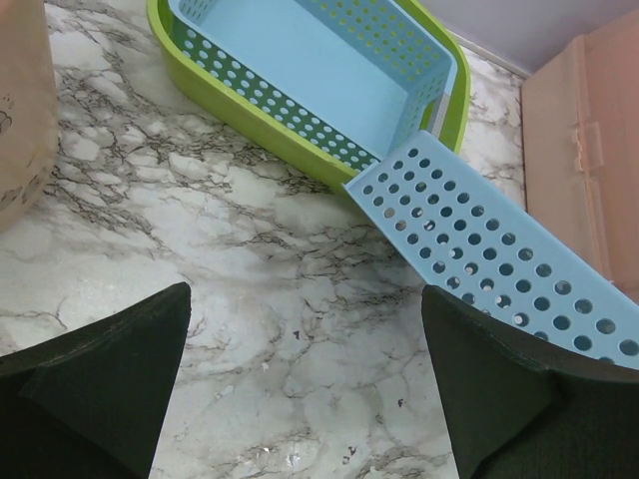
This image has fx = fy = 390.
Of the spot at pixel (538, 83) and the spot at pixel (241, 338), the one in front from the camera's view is the spot at pixel (241, 338).
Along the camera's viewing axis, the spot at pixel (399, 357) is 465 millimetres out.
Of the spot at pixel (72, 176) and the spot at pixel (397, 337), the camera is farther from the spot at pixel (397, 337).
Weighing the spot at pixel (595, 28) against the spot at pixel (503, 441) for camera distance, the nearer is the spot at pixel (503, 441).
